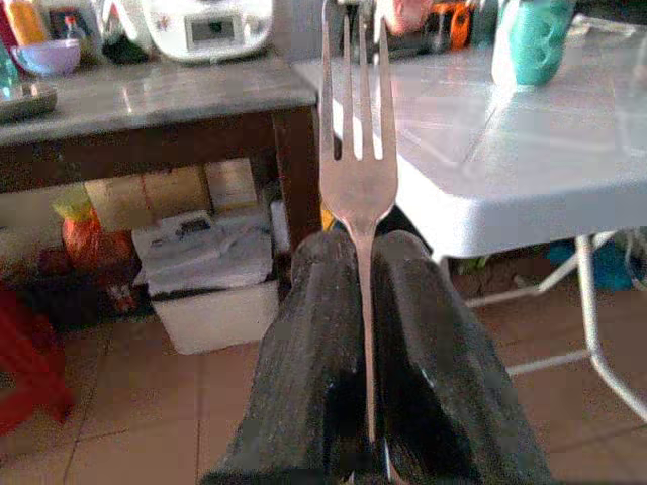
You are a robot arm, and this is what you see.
Estimate the camera's range to the spot at pixel x=406, y=23. Give it in centimetres. 82.1 centimetres.
For the spot at pixel x=579, y=105 and the spot at pixel x=95, y=82, which is farther from the camera? The spot at pixel x=95, y=82.
Who's closer to the camera, the spot at pixel x=393, y=197 or the spot at pixel x=238, y=267? The spot at pixel x=393, y=197.
How far into the scene is the spot at pixel x=548, y=52, counting from the camera (centimetres)? 45.3 centimetres.
What depth would a depth sensor at the camera report for the spot at pixel x=456, y=25 (centimetres)? 81.5 centimetres.
I need the actual distance from the spot at pixel x=579, y=105 to the spot at pixel x=95, y=82, not the on-screen one. Give it in centimetres. 85.8 centimetres.
